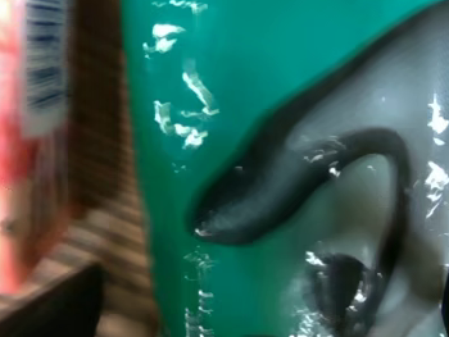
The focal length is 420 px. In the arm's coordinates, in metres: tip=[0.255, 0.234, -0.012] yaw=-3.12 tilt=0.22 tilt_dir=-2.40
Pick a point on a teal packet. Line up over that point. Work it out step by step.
Teal packet: pixel (406, 62)
Spot straight below the gripper: (268, 285)
Error right in the picture ≈ 0.029 m
Error up in the picture ≈ 0.049 m
Picture right, in the arm's axes = (cos(yaw), sin(yaw)) = (cos(-3.12), sin(-3.12)) = (-1.000, -0.022)
Picture up, in the arm's axes = (-sin(yaw), cos(yaw)) = (0.022, -1.000)
Move = error right × picture right + error up × picture up = 0.029 × (-1.000, -0.022) + 0.049 × (0.022, -1.000) = (-0.028, -0.050) m
Goal = tip + move = (0.255, 0.234) + (-0.028, -0.050) = (0.227, 0.184) m
Distance to move = √((-0.028)² + (-0.050)²) = 0.057 m
Lined up to begin with (within 0.02 m)? 0.057 ≥ 0.02, so no
